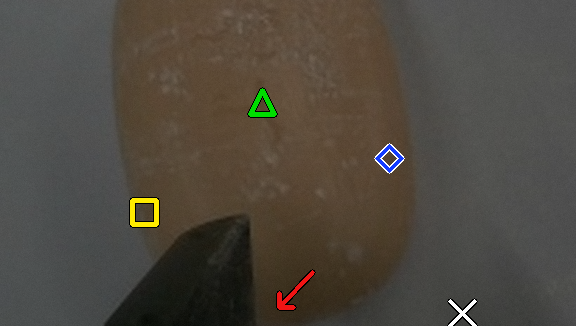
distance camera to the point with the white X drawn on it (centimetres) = 12.3
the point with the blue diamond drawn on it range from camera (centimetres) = 11.6
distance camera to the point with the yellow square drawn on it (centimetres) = 12.3
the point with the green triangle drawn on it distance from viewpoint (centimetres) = 11.8
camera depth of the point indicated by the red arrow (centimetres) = 11.4
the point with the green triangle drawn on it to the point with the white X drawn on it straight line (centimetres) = 5.9
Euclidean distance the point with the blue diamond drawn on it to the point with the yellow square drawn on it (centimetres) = 4.8
